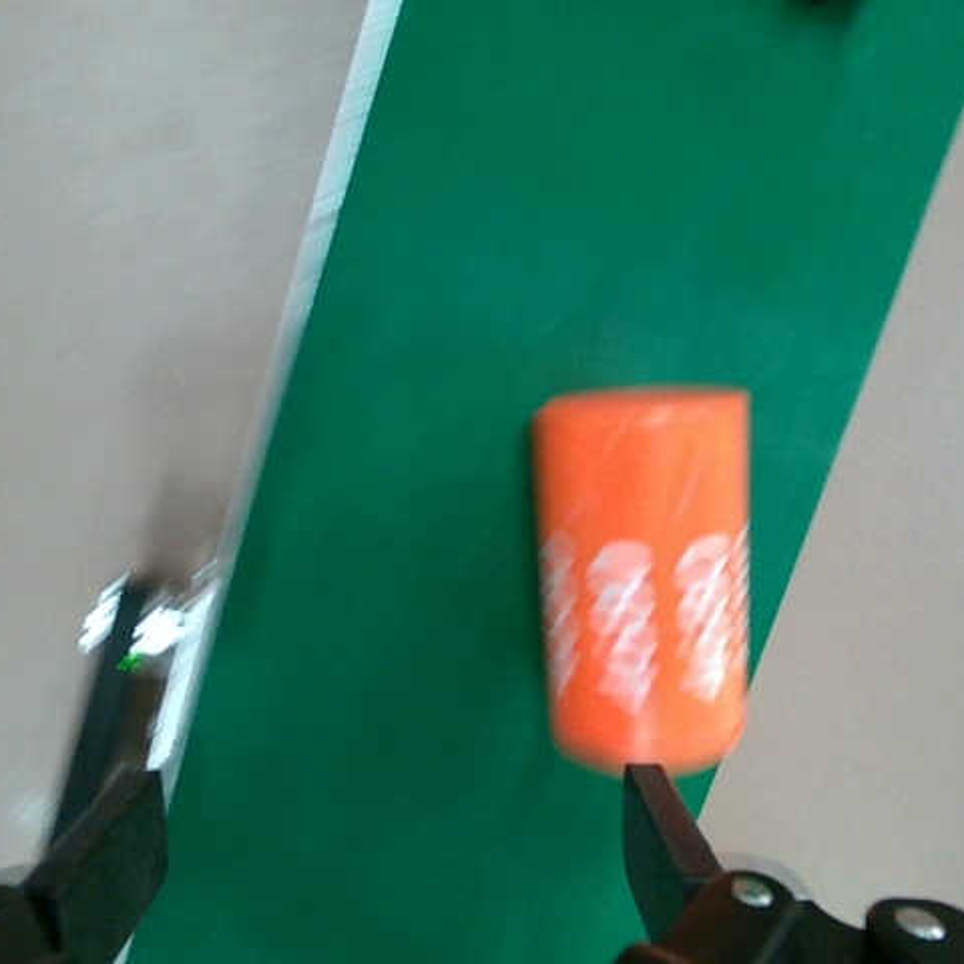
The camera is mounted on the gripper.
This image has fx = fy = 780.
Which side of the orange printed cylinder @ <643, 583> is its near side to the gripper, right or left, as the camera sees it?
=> left
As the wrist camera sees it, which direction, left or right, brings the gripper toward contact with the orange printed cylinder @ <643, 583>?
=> right
